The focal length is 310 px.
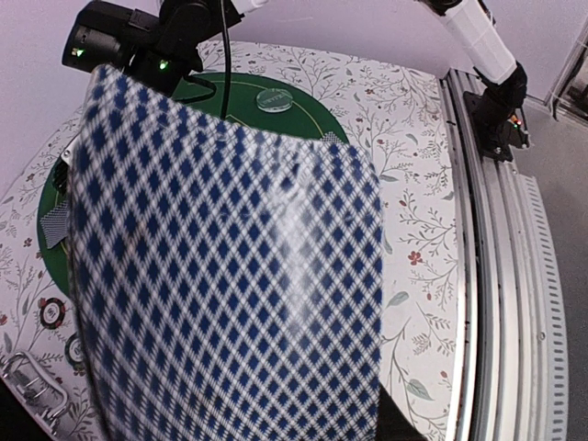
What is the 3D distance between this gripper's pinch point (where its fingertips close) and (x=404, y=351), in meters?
0.23

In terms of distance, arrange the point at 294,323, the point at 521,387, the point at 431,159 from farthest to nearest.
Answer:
1. the point at 431,159
2. the point at 521,387
3. the point at 294,323

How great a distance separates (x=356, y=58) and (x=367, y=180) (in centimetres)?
66.1

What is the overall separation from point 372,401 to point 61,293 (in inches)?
15.11

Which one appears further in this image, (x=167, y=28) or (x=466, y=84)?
(x=466, y=84)

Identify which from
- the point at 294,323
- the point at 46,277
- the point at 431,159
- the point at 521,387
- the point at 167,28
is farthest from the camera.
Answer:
the point at 431,159

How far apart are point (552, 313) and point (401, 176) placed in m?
0.28

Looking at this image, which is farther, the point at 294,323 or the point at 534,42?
the point at 534,42

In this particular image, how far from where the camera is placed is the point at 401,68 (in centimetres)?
60.4

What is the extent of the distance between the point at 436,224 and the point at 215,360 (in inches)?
14.82

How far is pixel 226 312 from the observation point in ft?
0.17

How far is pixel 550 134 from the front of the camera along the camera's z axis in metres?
0.51

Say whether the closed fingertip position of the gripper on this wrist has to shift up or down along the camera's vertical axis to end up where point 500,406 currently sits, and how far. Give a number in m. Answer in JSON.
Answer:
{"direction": "down", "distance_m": 0.148}

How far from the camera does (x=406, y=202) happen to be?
387mm

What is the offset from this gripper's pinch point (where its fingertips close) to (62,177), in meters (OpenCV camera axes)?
(-0.221, -0.089, 0.152)

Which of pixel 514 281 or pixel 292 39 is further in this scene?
pixel 292 39

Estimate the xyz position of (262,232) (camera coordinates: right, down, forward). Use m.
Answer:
(-0.005, 0.003, 0.055)

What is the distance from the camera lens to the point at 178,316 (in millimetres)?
47

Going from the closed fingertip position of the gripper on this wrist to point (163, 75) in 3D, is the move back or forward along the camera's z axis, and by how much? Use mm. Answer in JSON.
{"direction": "forward", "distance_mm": 172}

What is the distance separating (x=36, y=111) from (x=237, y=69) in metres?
0.40

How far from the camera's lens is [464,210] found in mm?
392

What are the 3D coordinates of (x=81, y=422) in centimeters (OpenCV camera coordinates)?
(-21.4, 20.9, 22.0)

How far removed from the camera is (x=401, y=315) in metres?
0.30

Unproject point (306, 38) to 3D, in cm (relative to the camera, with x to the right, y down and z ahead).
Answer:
(3.5, -43.2, 67.5)

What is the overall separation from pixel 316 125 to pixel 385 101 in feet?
0.51

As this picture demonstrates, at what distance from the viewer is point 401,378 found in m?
0.27

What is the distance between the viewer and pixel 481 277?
336 millimetres
